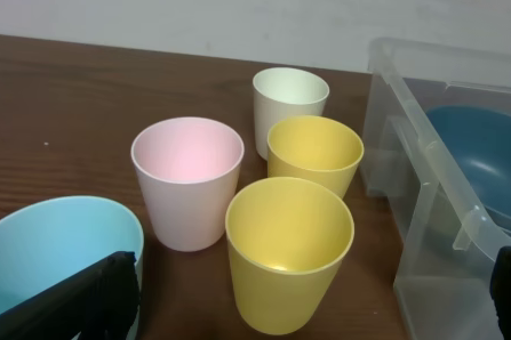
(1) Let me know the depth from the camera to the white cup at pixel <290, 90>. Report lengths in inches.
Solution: Around 15.3 inches
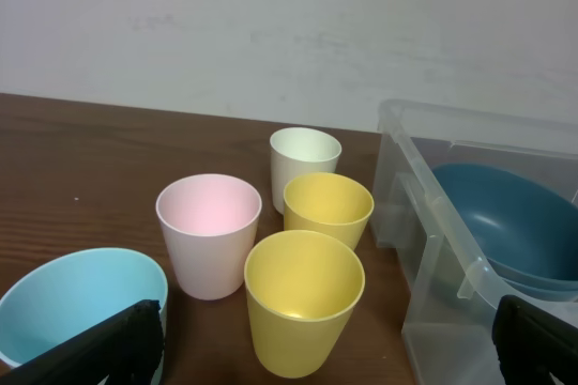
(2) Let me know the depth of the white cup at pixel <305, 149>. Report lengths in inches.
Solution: Around 15.4 inches
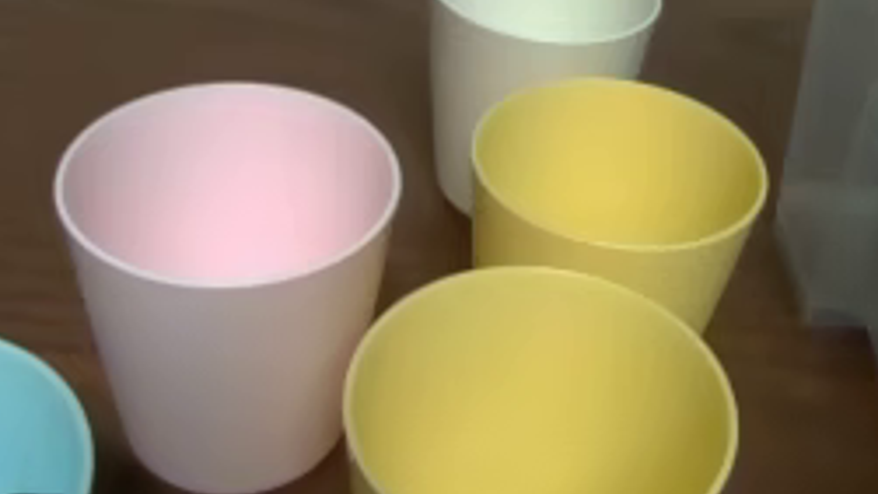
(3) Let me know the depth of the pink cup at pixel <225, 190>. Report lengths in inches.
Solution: Around 11.6 inches
